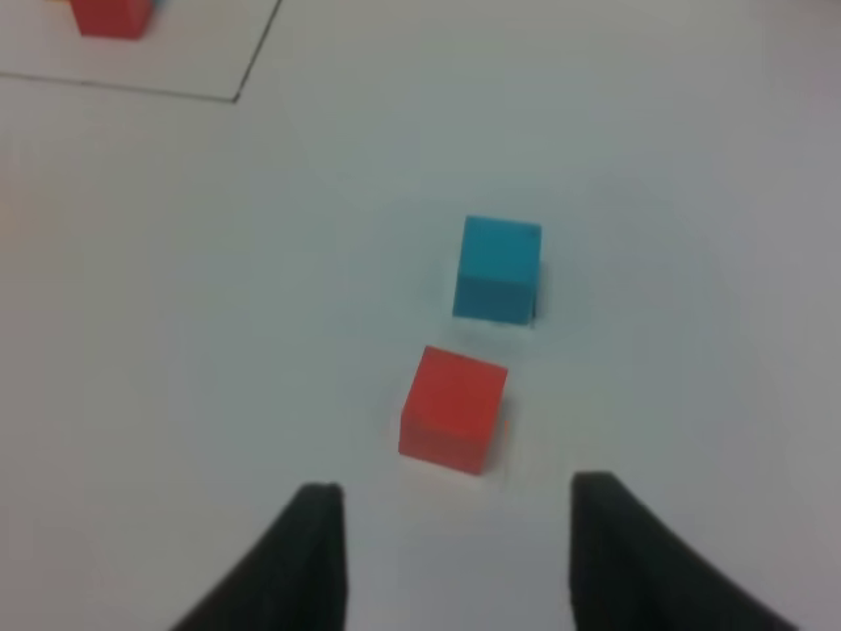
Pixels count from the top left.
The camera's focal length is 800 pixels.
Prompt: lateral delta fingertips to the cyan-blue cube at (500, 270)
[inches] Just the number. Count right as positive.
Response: +1.8

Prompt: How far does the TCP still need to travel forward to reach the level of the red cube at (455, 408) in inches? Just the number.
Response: 8.4

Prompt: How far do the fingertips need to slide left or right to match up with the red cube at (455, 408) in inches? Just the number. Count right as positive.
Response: +0.7

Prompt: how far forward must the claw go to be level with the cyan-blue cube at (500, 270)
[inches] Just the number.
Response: 11.0

